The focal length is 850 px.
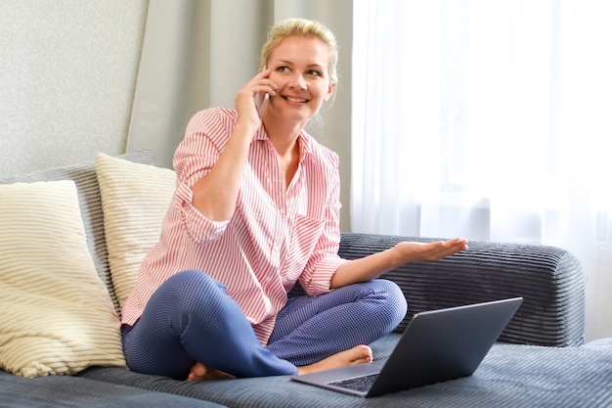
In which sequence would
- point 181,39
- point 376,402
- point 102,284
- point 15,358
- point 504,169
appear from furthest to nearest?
point 181,39 > point 504,169 > point 102,284 > point 15,358 > point 376,402

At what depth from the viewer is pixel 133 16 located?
2.74m

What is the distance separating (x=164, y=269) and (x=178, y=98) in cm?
114

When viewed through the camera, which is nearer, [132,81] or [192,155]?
[192,155]

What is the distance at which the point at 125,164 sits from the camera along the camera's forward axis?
2.23 metres

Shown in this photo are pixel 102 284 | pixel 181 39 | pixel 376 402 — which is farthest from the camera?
pixel 181 39

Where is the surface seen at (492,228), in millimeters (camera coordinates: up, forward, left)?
(-69, 2404, -529)

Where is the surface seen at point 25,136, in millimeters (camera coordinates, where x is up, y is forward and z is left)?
(185, 2322, 768)

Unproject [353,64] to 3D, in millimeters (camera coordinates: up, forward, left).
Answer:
(437, 2646, -148)

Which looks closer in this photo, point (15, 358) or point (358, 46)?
point (15, 358)

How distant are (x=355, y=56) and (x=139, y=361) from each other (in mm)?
1326

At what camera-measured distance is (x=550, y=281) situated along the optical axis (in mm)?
1923

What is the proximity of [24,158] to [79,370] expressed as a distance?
832 mm

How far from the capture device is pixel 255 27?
2.83 m

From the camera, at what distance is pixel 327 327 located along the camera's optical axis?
1.85 metres

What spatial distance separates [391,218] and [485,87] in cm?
48

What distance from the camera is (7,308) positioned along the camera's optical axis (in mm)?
1751

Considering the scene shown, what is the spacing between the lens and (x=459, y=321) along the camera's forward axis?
1.46 m

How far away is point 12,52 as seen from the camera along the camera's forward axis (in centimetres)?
227

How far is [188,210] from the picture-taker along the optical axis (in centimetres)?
170

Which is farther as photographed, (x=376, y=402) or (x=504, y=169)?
(x=504, y=169)

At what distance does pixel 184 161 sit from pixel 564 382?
2.88 feet

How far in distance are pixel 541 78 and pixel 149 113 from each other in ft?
4.07
